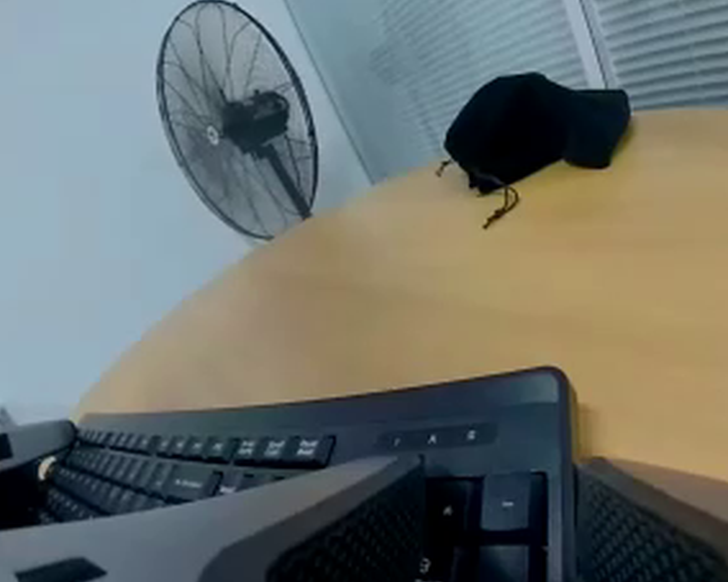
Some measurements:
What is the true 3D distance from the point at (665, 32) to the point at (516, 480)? 65.8 centimetres
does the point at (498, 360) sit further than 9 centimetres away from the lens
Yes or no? yes
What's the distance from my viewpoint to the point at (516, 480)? 10.9 centimetres
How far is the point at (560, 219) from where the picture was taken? 27.0 centimetres
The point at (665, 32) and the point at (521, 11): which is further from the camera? the point at (521, 11)
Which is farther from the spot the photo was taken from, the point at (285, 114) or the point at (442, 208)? the point at (285, 114)
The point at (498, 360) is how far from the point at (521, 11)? 72.2 centimetres
